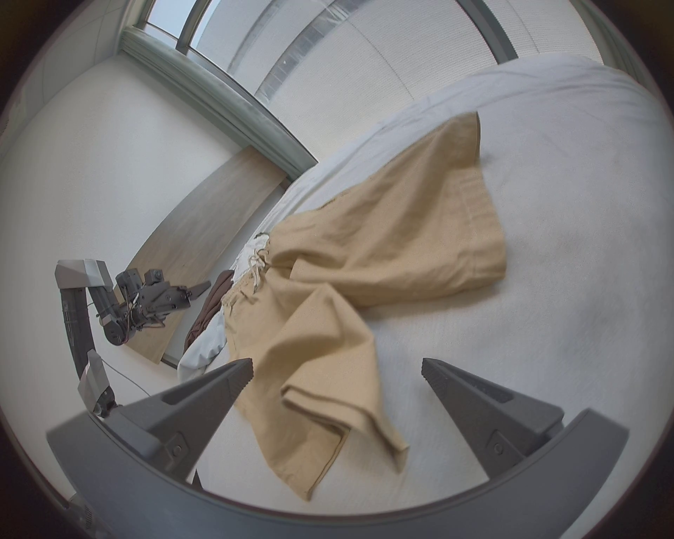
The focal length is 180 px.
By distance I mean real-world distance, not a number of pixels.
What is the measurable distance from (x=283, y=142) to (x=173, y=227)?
2.914ft

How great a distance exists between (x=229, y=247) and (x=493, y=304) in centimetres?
120.6

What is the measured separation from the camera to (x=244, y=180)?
3.564ft

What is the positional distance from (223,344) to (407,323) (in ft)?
1.415

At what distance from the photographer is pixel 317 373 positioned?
3.97 inches

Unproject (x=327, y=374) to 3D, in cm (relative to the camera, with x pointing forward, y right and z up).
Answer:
(9.7, -0.5, -6.1)

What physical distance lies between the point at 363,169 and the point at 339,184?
0.264ft

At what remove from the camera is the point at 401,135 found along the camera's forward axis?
380mm

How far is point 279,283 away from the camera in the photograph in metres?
0.233

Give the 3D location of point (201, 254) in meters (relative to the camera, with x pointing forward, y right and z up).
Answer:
(0.859, -0.746, 0.087)

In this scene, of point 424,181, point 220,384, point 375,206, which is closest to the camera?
point 220,384

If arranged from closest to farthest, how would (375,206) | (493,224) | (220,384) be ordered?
(220,384)
(493,224)
(375,206)

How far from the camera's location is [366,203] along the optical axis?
0.648 feet

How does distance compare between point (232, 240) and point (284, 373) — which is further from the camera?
point (232, 240)

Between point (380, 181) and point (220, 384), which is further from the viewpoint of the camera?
point (380, 181)

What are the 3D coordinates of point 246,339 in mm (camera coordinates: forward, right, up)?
(296, -163, -126)

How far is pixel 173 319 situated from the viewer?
0.707 metres

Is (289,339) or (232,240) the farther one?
(232,240)

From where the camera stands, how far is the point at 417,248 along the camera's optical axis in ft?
0.483

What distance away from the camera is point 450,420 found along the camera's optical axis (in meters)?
0.068

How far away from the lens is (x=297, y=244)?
0.757 feet

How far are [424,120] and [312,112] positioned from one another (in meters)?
1.010

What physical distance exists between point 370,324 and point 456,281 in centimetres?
7.6
